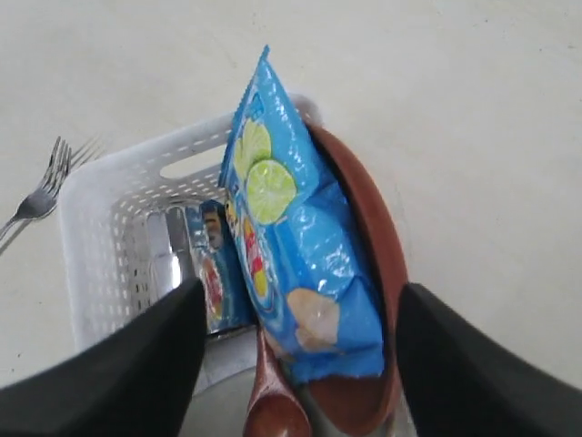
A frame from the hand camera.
the spot at (41, 47) observed depth = 0.400 meters
straight-line distance the steel cup @ (168, 259) to the reddish-brown spoon @ (274, 404) = 0.098 meters
the plate @ (382, 264) or the reddish-brown spoon @ (274, 404) nearer camera = the plate
foreground pick, the bag @ (291, 237) vs the spot at (435, 175) = the bag @ (291, 237)
